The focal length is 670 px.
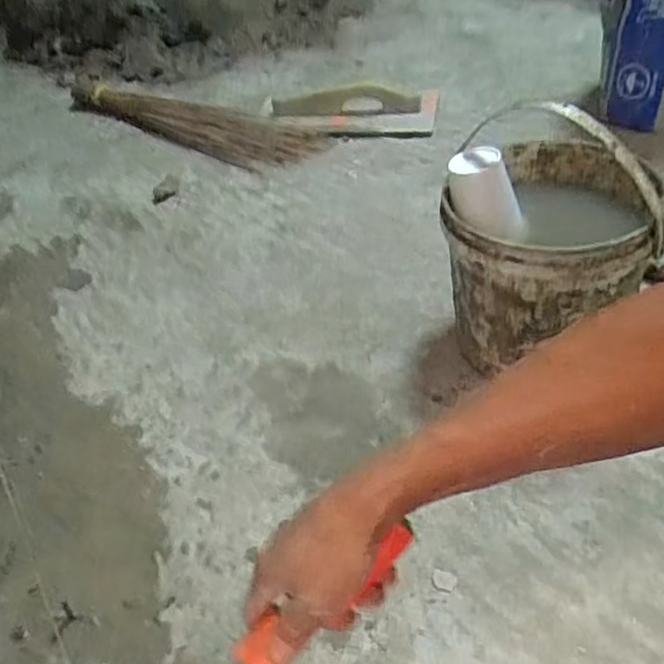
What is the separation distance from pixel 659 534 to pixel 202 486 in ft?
1.34

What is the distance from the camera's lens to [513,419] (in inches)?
13.22

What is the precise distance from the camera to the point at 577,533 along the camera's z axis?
0.57 meters

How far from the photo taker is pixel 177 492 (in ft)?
2.11

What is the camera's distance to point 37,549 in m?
0.61

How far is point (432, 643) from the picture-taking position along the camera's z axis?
514 millimetres

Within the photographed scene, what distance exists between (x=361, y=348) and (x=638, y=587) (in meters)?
0.36

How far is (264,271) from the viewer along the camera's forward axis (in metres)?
0.89

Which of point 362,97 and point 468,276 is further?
point 362,97

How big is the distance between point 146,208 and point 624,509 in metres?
0.79

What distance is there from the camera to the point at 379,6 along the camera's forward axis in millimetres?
1685

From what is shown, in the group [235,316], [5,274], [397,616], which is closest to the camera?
[397,616]

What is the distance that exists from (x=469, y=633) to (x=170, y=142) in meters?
0.95

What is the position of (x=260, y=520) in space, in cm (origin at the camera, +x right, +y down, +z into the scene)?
(-6.5, 17.1, 60.8)

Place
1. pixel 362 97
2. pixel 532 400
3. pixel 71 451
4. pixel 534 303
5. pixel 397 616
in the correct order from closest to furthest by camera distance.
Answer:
pixel 532 400
pixel 397 616
pixel 534 303
pixel 71 451
pixel 362 97

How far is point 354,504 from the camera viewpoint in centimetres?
36.6

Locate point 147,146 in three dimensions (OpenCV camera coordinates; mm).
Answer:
(-327, -329, 1185)

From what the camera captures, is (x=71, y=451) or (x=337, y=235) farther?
(x=337, y=235)

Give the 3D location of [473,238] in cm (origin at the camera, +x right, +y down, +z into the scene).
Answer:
(12.6, -8.3, 59.4)

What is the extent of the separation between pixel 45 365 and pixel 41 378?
0.84 inches

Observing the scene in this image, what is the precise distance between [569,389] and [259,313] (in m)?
0.55

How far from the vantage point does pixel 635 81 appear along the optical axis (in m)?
1.02

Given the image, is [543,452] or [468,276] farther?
[468,276]
